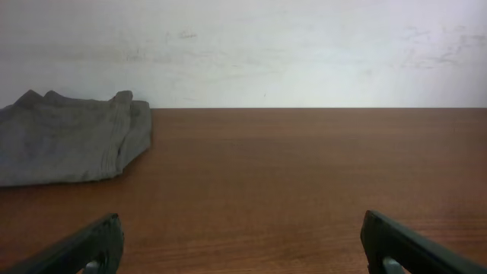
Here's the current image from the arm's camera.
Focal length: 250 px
Is the grey cloth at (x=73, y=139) on the gripper's right or left side?
left

